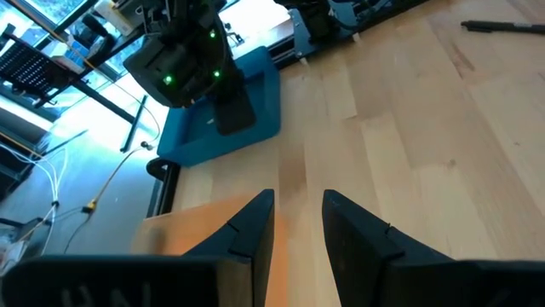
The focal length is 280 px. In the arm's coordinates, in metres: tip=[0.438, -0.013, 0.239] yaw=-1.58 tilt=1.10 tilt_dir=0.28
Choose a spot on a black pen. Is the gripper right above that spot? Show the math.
Black pen: at (478, 26)
Where the gripper would land: below the image
Gap right in the image: about 0.199 m
Gap up in the image: about 0.333 m
Image right, in the arm's axes = (cos(yaw), sin(yaw)) = (cos(-1.58), sin(-1.58)) = (-0.009, -1.000)
Image up, in the arm's axes = (-sin(yaw), cos(yaw)) = (1.000, -0.009)
Move = gap right * image right + gap up * image up = 0.199 * (-0.009, -1.000) + 0.333 * (1.000, -0.009) = (0.331, -0.202) m
Target = tip + move = (0.438, -0.013) + (0.331, -0.202) = (0.769, -0.215) m
Distance to move = sqrt(0.331^2 + (-0.202)^2) = 0.388 m
Lined up (within 0.02 m)? 0.388 >= 0.02, so no
